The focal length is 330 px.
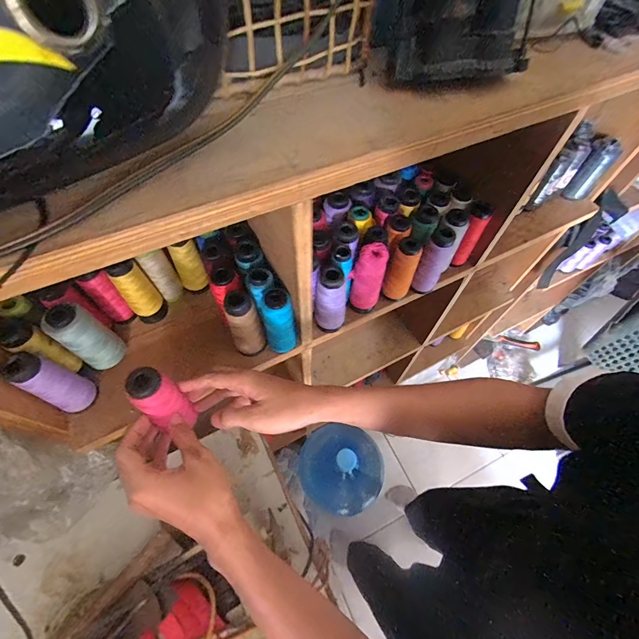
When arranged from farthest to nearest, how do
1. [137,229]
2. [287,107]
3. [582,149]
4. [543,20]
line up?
[582,149] → [543,20] → [287,107] → [137,229]

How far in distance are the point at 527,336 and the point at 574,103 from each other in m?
1.436

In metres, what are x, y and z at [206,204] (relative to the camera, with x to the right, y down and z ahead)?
(-0.078, -0.080, 0.227)

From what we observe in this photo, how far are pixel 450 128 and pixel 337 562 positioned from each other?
4.307ft

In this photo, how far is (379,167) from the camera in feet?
0.893

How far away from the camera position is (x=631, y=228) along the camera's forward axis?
2.984ft

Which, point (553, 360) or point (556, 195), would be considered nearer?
point (556, 195)

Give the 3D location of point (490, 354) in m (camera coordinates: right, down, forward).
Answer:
(0.771, 0.158, 1.480)

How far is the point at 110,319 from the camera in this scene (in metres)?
0.483

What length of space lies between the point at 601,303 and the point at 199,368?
1805mm

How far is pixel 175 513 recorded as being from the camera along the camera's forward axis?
0.284 meters

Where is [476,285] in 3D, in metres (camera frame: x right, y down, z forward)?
(0.453, -0.097, 0.946)

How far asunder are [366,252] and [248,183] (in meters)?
0.225

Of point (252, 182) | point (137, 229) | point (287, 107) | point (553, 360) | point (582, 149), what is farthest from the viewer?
point (553, 360)

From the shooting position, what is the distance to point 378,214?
0.488 meters

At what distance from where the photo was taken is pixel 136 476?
0.287 metres

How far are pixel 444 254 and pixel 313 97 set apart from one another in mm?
272

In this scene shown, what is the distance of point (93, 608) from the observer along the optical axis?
1.555ft

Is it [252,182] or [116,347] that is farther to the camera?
[116,347]

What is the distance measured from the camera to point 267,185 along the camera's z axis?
24.1 centimetres

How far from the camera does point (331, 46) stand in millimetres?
284

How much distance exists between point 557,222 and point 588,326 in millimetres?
1159

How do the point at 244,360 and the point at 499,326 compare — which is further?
the point at 499,326
